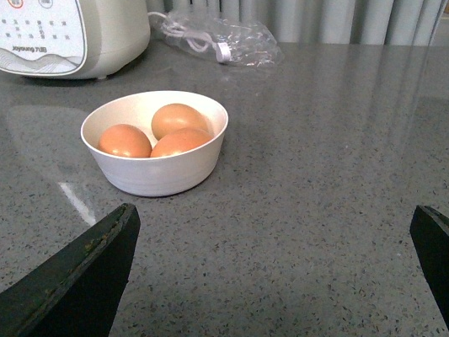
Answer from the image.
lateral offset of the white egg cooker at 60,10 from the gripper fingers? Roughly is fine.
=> 9 in to the left, approximately.
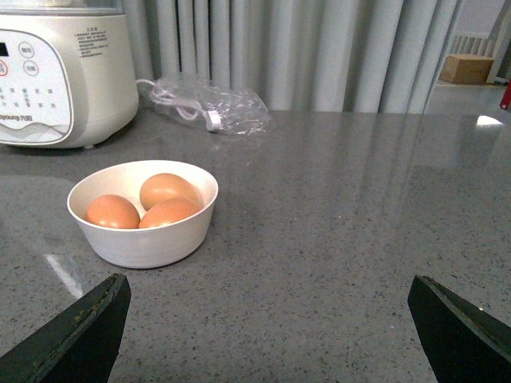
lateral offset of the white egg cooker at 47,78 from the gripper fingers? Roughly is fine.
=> 9 in to the left, approximately.
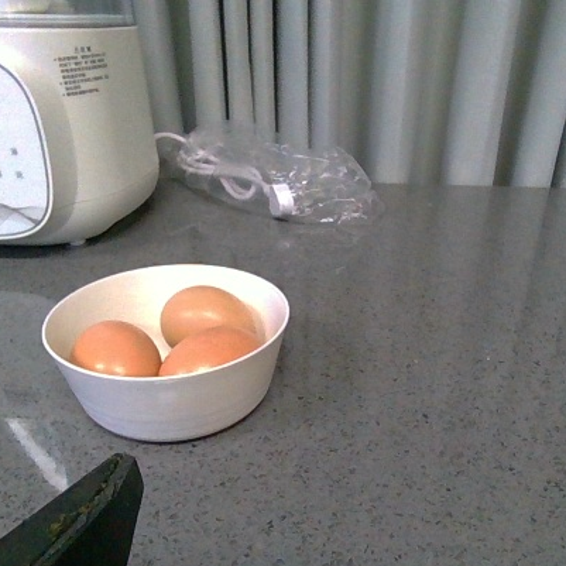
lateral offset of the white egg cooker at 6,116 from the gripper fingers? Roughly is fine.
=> 9 in to the left, approximately.
